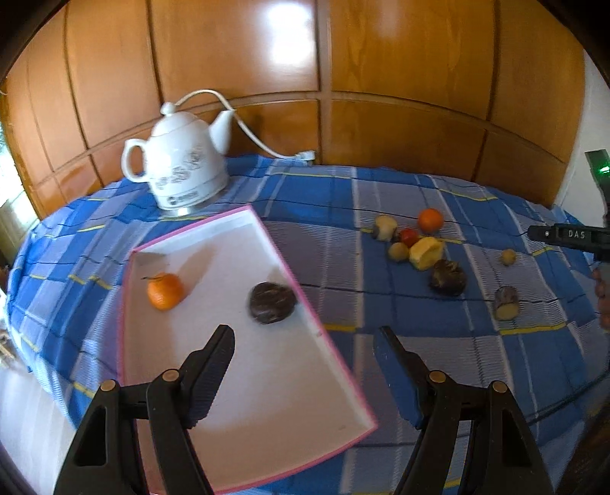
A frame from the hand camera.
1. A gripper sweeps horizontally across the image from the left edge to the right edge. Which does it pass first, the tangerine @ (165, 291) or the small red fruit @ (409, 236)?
the tangerine
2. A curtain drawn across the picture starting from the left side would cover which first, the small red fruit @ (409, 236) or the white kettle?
the white kettle
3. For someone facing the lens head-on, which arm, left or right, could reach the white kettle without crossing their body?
right
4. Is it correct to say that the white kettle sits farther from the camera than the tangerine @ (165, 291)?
yes
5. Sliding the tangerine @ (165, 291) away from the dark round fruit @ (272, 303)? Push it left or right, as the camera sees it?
left
